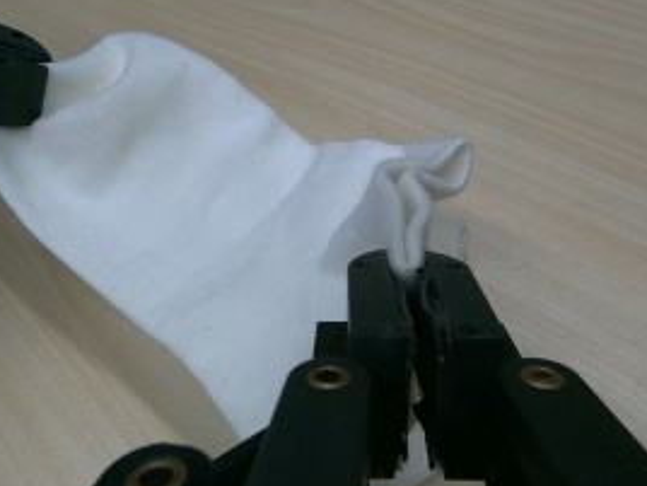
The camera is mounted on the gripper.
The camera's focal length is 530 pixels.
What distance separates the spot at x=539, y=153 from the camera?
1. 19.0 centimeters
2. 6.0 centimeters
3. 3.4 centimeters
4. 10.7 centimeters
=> 1
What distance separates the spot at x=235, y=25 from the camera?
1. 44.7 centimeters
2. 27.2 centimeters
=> 2
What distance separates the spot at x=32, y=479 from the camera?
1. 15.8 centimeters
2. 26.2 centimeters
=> 1
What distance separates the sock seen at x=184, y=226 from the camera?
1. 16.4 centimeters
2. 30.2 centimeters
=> 1
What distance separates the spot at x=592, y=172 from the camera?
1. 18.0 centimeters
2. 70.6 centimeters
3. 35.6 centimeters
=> 1
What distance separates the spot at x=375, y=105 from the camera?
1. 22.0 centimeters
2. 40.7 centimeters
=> 1
